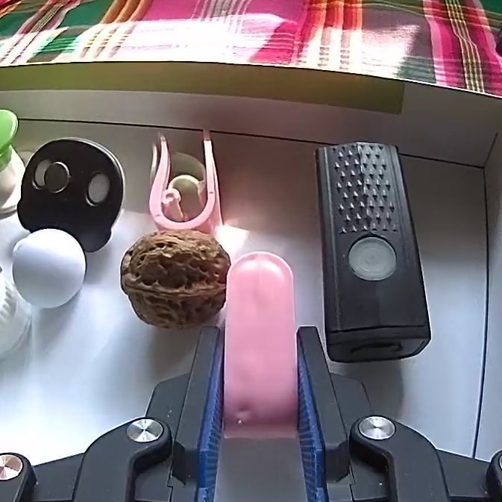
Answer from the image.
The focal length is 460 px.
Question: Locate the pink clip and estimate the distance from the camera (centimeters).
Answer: 185,187, 15.1cm

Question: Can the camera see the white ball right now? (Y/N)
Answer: Y

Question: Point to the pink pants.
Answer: I don't see any pink pants in this image.

